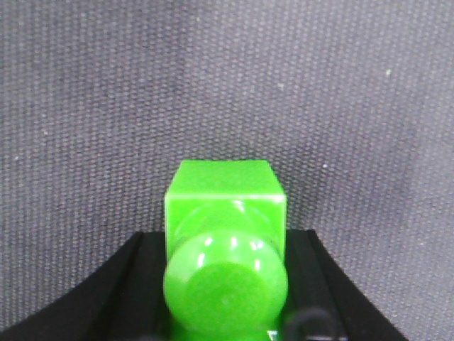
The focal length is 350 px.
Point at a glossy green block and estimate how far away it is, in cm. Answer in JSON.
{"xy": [225, 278], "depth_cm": 7.8}
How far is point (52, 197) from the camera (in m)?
0.12
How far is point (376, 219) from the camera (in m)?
0.12
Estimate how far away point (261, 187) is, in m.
0.09
